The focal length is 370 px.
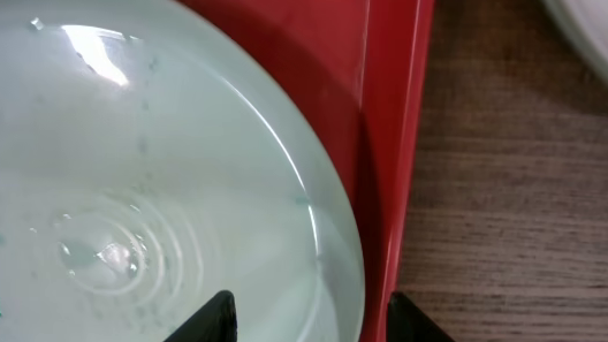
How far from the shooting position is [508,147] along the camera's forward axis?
122 mm

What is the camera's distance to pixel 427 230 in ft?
0.44

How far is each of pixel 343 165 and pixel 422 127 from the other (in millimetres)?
29

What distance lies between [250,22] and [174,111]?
0.117 feet

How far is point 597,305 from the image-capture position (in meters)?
0.14

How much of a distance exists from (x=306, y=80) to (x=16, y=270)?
0.416 ft

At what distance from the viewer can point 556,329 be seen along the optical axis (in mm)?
143

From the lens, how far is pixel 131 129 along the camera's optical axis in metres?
0.12

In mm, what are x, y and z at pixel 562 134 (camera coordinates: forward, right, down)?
(119, 85, -12)

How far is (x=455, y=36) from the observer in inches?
4.43

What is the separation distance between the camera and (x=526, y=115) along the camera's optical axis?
0.12 m

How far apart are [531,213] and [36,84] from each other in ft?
0.55

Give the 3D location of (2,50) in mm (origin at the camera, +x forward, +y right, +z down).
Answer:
(111, -89, -36)

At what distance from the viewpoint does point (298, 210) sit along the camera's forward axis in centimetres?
12.3

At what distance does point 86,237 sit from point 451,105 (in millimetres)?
133

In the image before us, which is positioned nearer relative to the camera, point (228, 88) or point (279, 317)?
point (228, 88)

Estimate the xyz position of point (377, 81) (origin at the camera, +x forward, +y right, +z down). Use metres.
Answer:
(0.115, 0.023, -0.028)

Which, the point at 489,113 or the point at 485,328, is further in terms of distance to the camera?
the point at 485,328

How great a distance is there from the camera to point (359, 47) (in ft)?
0.37

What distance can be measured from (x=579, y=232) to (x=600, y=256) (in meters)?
0.01

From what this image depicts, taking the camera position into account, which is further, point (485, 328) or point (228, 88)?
point (485, 328)
